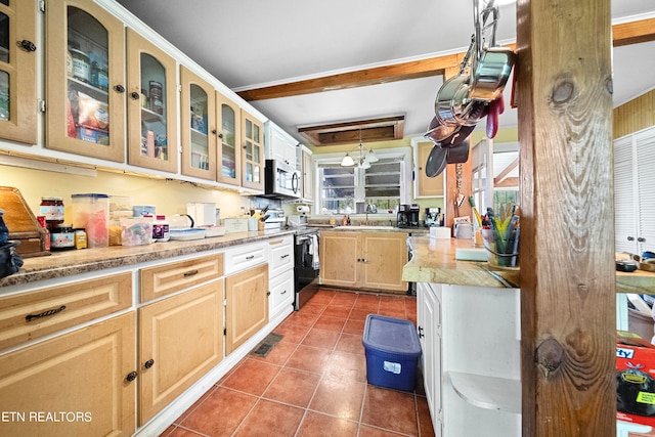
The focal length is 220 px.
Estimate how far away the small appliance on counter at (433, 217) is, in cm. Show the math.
Opposite edges: (428, 207), (428, 227)
Real size ≈ 32.0 cm
Apparent size = 227 - 207 = 20 px
Depth = focal length · real size / apparent size = 220 · 32.0 / 20 = 352.0 cm
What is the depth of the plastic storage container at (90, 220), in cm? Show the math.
Opposite edges: (90, 193), (90, 247)
Real size ≈ 30.0 cm
Apparent size = 247 - 193 = 54 px
Depth = focal length · real size / apparent size = 220 · 30.0 / 54 = 122.2 cm
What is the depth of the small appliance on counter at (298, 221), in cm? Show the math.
Opposite edges: (286, 221), (307, 221)
Real size ≈ 31.5 cm
Apparent size = 307 - 286 = 21 px
Depth = focal length · real size / apparent size = 220 · 31.5 / 21 = 330.0 cm
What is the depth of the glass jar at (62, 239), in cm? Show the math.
Opposite edges: (62, 224), (62, 250)
Real size ≈ 13.0 cm
Apparent size = 250 - 224 = 26 px
Depth = focal length · real size / apparent size = 220 · 13.0 / 26 = 110.0 cm
